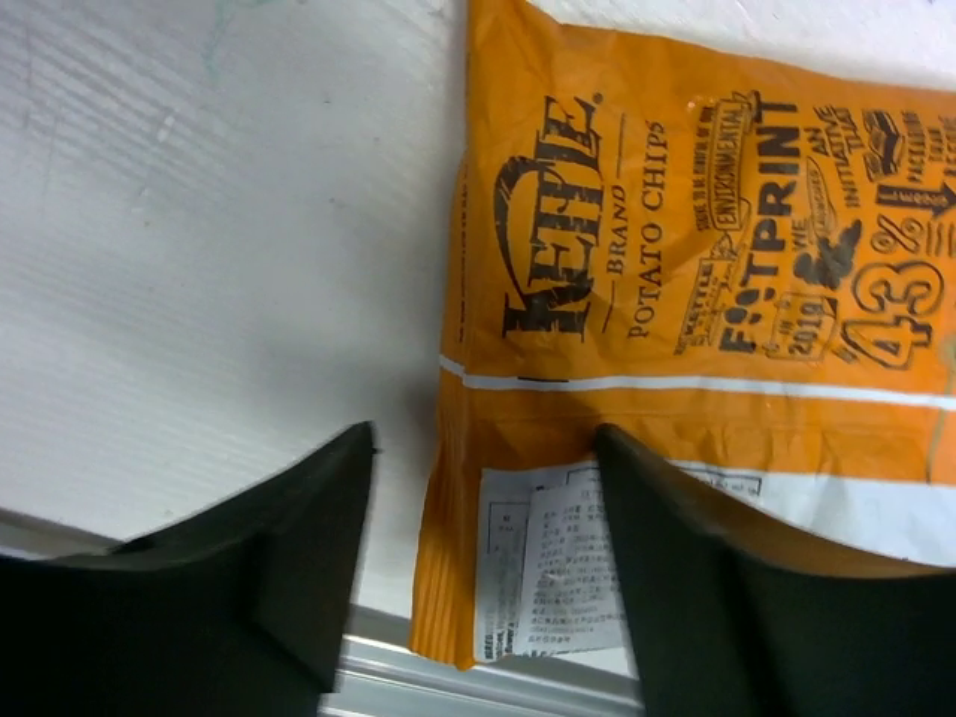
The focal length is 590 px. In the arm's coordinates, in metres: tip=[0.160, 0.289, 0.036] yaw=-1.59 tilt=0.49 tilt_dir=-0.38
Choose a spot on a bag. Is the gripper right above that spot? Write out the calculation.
Bag: pixel (702, 257)
Spot straight below the gripper: (484, 438)
Offset right in the picture ≈ 0.054 m
Offset up in the picture ≈ 0.044 m
Picture right, in the arm's axes = (cos(yaw), sin(yaw)) = (cos(-1.59), sin(-1.59)) = (-0.019, -1.000)
Picture up, in the arm's axes = (-sin(yaw), cos(yaw)) = (1.000, -0.019)
Move = offset right × picture right + offset up × picture up = 0.054 × (-0.019, -1.000) + 0.044 × (1.000, -0.019) = (0.043, -0.055) m
New position = tip + move = (0.160, 0.289) + (0.043, -0.055) = (0.203, 0.234) m
Length of the move = √(0.043² + (-0.055)²) = 0.070 m
Lined up (within 0.02 m)? 0.070 ≥ 0.02, so no
